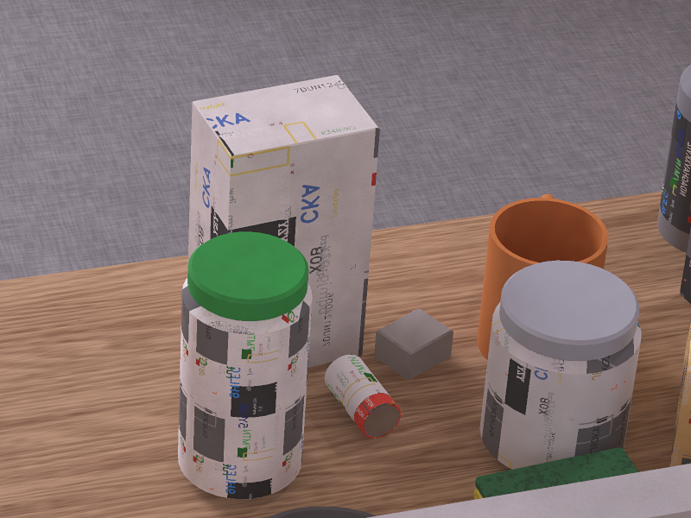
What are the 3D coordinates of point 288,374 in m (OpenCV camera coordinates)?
(-0.032, 0.064, 1.408)

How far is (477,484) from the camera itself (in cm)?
144.1

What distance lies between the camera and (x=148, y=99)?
9.572 ft

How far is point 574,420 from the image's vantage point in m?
1.451

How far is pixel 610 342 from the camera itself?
4.687ft

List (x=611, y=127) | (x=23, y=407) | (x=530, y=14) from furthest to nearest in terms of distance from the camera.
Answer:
1. (x=530, y=14)
2. (x=611, y=127)
3. (x=23, y=407)

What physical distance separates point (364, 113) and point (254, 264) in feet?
0.449

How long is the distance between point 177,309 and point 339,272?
12.8cm

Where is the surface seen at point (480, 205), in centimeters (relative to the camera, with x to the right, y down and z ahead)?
(14.7, -5.9, 278.6)

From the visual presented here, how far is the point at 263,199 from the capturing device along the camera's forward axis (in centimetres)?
146.6

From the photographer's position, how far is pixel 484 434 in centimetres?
149.6

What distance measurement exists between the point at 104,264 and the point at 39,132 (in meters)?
0.258

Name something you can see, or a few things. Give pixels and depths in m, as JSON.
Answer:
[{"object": "jar", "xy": [560, 364], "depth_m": 1.431}, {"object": "box", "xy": [294, 191], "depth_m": 1.472}]

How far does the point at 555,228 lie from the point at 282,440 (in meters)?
0.250

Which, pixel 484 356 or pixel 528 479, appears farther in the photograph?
pixel 484 356

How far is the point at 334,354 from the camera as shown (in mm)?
1560

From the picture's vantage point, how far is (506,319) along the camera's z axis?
144.4cm

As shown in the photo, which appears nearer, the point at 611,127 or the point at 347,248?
the point at 347,248
